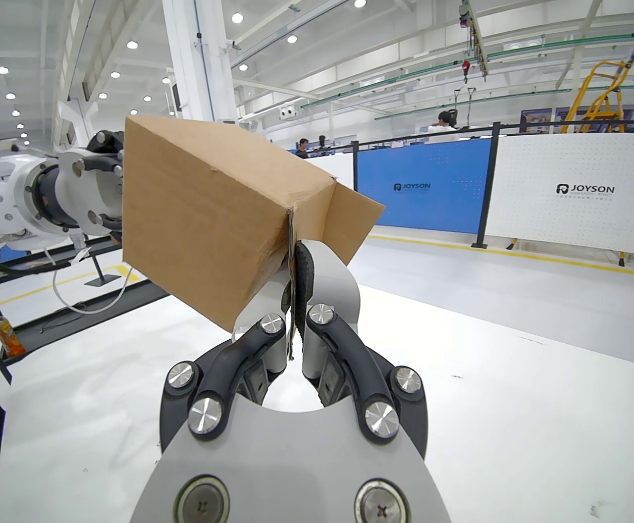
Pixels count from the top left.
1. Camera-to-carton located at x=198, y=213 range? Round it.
0.1 m.
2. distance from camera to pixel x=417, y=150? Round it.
2.4 m.
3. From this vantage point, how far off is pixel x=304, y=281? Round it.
0.1 m.
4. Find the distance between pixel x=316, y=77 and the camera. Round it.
5.3 m.
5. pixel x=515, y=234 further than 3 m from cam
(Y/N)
N.
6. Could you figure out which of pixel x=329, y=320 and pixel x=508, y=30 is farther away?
Pixel x=508, y=30.
